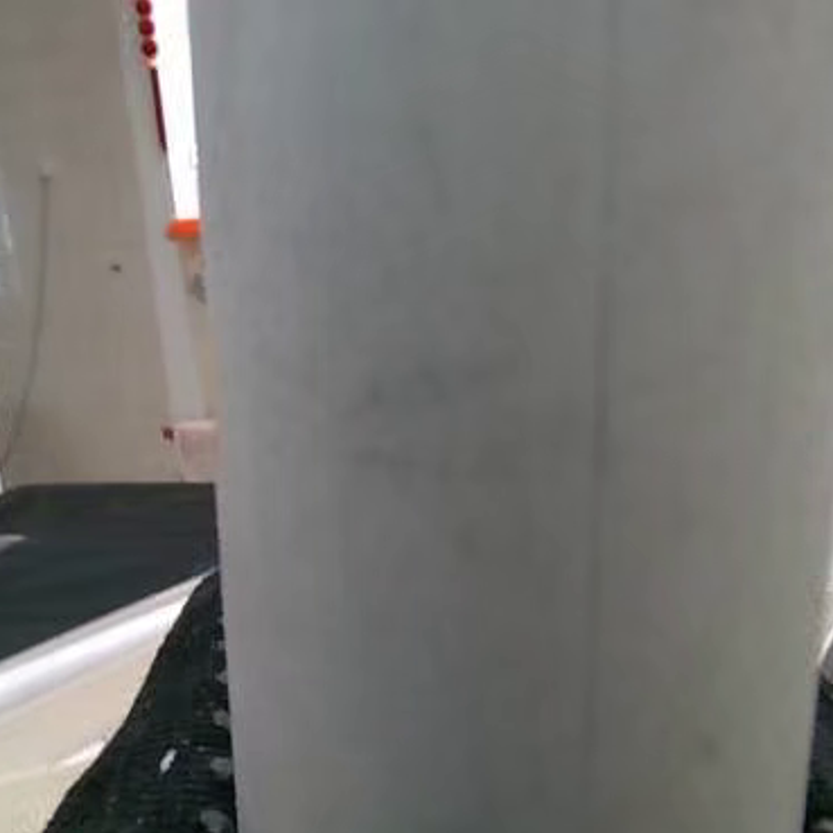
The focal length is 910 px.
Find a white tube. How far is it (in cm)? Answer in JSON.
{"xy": [536, 244], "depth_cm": 5.1}
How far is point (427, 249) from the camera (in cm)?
5.2
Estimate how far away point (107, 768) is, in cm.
6.6
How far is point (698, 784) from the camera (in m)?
0.057
